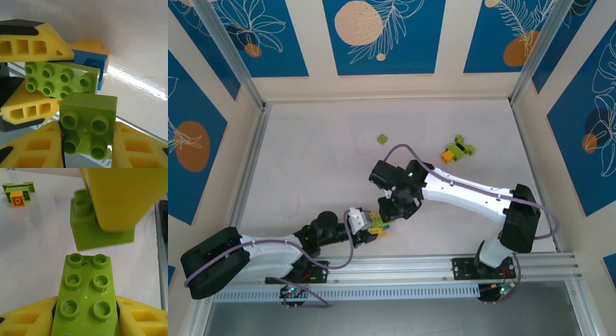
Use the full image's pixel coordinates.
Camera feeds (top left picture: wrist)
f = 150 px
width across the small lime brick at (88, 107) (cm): 2.9
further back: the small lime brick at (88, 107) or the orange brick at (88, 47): orange brick
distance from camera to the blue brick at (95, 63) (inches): 5.3
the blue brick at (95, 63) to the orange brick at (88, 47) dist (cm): 4.4
